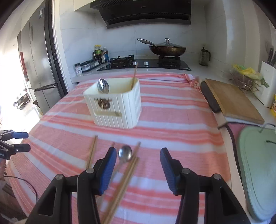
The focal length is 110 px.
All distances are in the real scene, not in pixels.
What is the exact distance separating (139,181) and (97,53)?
1282 mm

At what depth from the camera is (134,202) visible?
0.165 m

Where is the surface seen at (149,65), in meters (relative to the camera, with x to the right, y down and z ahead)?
(0.086, -0.364, 0.795)

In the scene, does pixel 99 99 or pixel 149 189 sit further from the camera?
pixel 99 99

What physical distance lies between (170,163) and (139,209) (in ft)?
0.530

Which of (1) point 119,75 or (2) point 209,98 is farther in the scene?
(1) point 119,75

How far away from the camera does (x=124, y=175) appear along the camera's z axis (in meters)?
0.216

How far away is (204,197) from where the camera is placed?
0.144 m

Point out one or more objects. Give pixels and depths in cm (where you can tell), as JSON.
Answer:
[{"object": "cutting board", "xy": [232, 100]}, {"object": "stove", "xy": [148, 63], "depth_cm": 84.3}, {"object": "refrigerator", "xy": [37, 56]}, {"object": "lidded pan", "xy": [167, 48], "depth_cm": 69.3}, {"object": "upright chopstick", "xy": [134, 77]}, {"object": "holder", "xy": [118, 108], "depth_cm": 29.8}]

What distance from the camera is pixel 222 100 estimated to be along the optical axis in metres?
0.301

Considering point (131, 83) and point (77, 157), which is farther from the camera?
point (131, 83)

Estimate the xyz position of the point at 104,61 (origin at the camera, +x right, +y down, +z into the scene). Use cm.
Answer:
(-38.8, -59.8, 114.8)

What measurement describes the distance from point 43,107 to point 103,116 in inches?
61.49

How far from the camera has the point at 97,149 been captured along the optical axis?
0.283 meters

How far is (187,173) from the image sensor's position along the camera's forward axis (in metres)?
0.067

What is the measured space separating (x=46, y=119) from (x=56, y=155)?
0.992 ft

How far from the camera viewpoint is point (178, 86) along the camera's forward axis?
574 millimetres

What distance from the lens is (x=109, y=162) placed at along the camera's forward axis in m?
0.088
